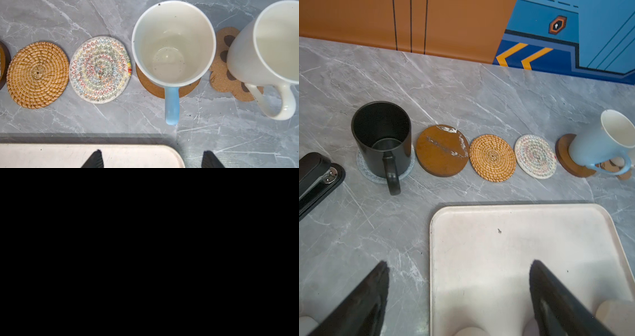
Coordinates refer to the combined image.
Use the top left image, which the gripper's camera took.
What's the remaining forward stroke to the blue cup at pixel (173, 41), in millimetres? Just the number.
Answer: 168
What would it take, sideways and vertically, for the arm to point at the blue cup at pixel (173, 41), in millimetres?
Answer: 29 right / 14 up
